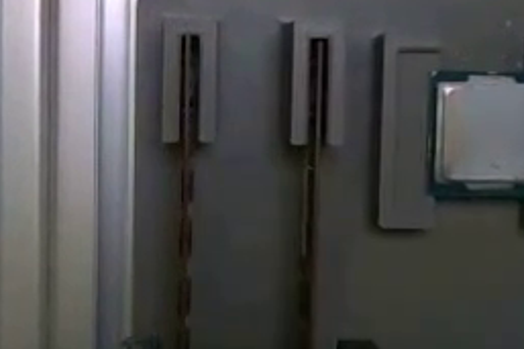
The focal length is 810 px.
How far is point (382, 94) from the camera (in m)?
0.237
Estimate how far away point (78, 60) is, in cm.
25.2
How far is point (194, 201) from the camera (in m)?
0.248
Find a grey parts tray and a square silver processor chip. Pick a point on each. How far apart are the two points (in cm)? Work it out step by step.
Grey parts tray: pixel (506, 309), depth ≈ 25.1 cm
Square silver processor chip: pixel (488, 150), depth ≈ 23.6 cm
Difference in the image plane ≈ 5.2 cm
Depth difference = 25.1 − 23.6 = 1.5 cm
Total distance = √(difference in the image plane² + depth difference²) = √(5.2² + 1.5²) = 5.4 cm
